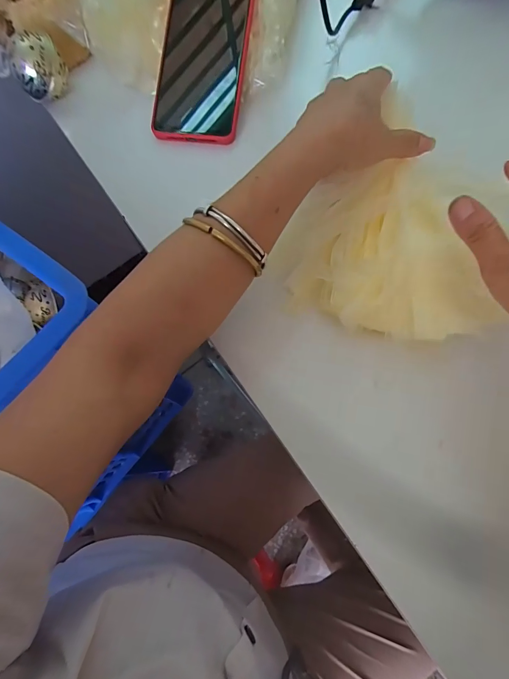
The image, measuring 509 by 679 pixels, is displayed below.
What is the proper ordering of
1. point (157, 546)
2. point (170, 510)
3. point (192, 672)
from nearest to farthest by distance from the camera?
point (192, 672)
point (157, 546)
point (170, 510)

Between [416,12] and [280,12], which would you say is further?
[416,12]

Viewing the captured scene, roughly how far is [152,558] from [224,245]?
0.33m

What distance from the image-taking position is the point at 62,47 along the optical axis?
39.9cm

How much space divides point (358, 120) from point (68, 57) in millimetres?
379

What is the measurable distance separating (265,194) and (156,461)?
88.3 cm

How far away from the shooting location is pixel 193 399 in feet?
3.35

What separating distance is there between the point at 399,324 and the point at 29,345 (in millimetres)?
269

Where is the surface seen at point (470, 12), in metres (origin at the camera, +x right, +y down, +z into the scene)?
(0.281, -0.422, 0.468)

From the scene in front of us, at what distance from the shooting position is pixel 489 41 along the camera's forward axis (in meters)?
0.48

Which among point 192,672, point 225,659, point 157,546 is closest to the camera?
point 192,672

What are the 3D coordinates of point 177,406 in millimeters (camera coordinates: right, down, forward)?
(-141, 125, 597)

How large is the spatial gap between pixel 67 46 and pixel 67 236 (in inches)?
21.49

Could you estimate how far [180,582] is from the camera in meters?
0.21

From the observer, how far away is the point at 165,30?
0.38 m

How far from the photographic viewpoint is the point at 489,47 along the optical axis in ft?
1.59

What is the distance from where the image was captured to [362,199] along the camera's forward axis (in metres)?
0.28

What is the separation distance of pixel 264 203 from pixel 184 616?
10.08 inches

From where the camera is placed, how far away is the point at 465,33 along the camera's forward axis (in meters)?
0.48

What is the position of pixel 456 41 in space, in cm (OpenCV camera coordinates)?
(27.3, -40.2, 48.5)

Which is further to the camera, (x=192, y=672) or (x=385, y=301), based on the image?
(x=385, y=301)

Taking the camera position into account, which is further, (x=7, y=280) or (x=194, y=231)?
(x=7, y=280)

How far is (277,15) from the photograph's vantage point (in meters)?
0.36
